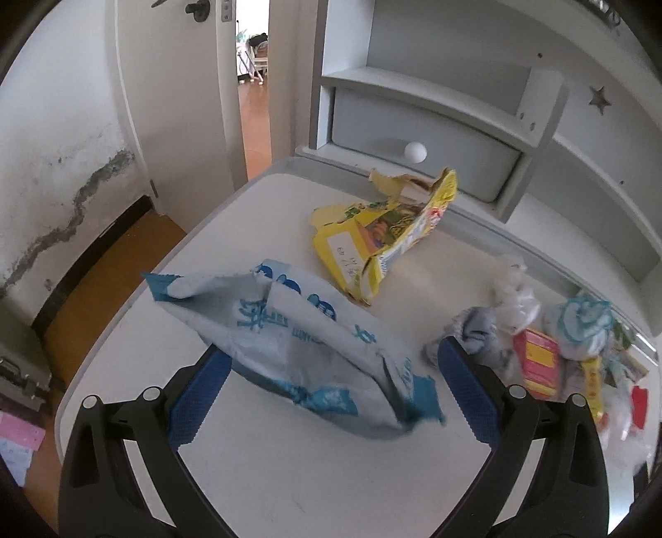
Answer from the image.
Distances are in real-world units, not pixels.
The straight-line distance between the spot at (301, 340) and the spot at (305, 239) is 4.6 in.
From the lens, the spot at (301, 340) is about 4.1 in away.
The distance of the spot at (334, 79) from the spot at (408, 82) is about 3.7 in.
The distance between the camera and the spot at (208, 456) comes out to 4.1 in.
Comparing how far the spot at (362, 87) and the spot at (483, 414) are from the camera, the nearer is the spot at (483, 414).
